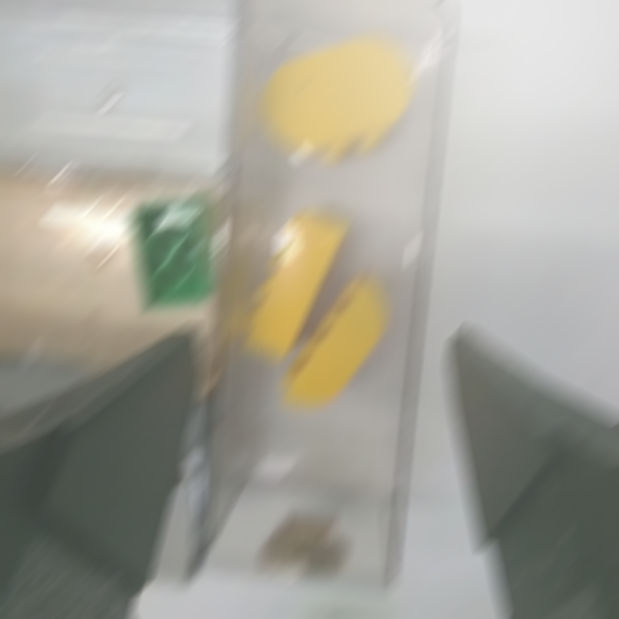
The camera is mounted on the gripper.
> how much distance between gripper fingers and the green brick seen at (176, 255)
I'd put it at 0.127 m.
